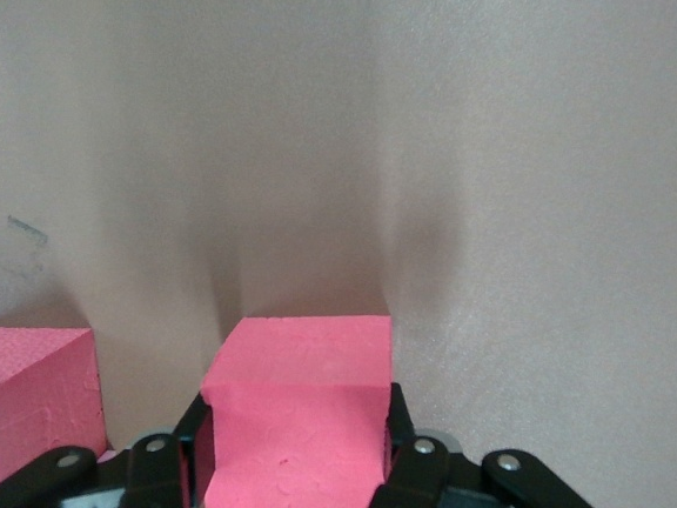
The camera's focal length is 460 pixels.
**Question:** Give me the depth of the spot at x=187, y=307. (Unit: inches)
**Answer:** Approximately 7.6 inches

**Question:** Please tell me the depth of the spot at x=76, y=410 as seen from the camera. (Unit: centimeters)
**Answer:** Approximately 19.1 centimeters

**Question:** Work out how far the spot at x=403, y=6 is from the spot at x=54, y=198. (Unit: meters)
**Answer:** Approximately 0.161 meters

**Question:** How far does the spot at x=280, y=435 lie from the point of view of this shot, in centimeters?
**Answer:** Approximately 13.6 centimeters

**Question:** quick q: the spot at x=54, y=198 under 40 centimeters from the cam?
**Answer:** Yes

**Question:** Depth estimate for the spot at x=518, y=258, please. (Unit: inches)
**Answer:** Approximately 6.9 inches

